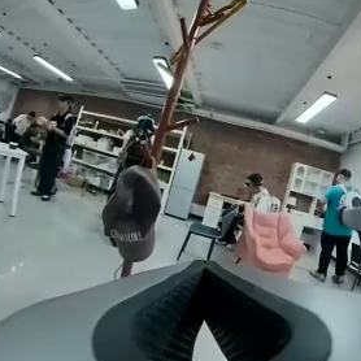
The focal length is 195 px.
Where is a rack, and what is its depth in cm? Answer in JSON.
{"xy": [182, 77], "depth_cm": 56.8}
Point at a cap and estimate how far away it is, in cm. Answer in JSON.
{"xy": [131, 213], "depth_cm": 46.4}
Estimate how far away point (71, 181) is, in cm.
414.1
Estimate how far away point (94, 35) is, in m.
2.852
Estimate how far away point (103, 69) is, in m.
3.874
